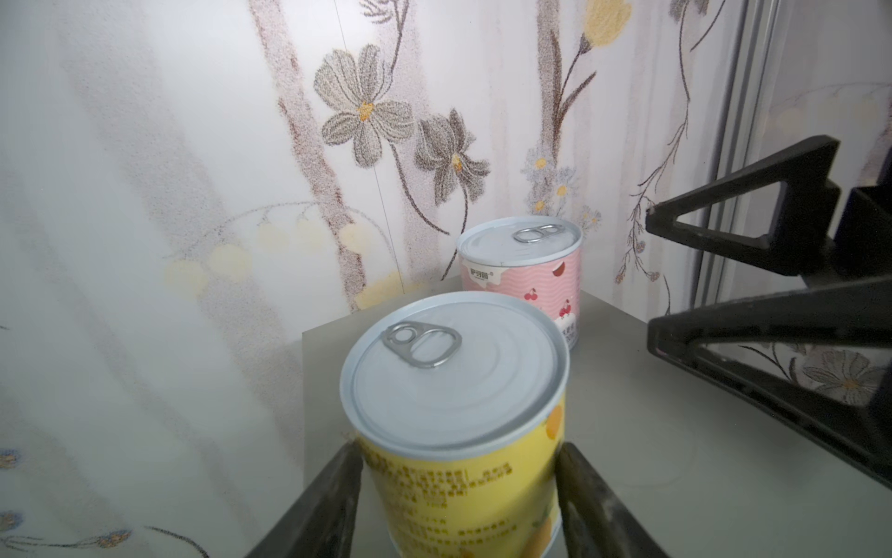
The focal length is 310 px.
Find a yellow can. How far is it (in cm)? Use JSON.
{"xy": [453, 376], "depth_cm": 9.7}
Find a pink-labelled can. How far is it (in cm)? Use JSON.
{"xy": [521, 254], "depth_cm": 17.3}
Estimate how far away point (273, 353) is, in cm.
34.2
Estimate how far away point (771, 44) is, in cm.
47.2
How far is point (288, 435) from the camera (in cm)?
37.6
